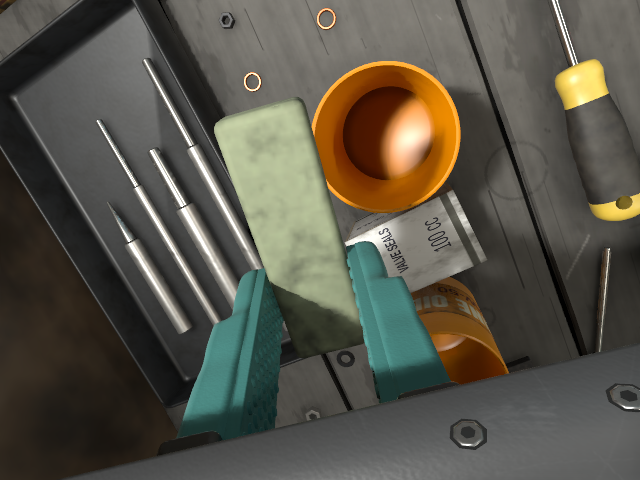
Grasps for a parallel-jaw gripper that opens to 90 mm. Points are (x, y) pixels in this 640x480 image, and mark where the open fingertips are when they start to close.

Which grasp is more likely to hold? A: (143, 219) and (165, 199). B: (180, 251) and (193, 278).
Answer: A

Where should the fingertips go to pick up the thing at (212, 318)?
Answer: [[149, 231], [177, 216]]

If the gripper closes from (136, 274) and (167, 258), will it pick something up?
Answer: Yes

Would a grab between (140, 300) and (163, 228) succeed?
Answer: No

